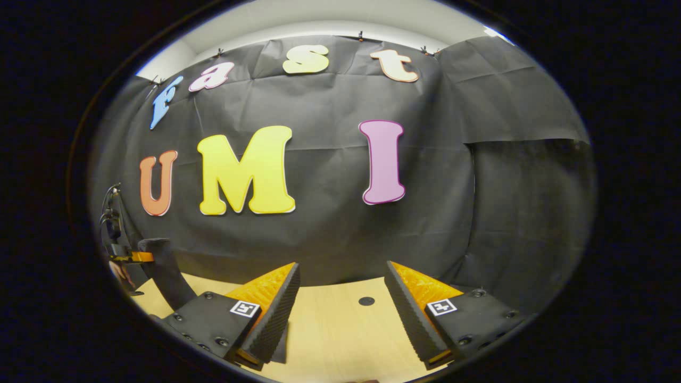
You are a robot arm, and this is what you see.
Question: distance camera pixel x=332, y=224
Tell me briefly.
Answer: Depth: 0.575m.

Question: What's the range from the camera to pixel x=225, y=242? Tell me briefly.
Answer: 0.502m, roughly.

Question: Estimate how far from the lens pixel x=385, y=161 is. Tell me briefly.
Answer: 0.570m.

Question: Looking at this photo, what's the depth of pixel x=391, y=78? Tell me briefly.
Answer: Pixel x=391, y=78 sits about 0.568m away.

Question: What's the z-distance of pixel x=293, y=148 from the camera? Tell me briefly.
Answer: Roughly 0.531m from the viewpoint.

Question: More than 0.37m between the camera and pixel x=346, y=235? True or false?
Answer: True.

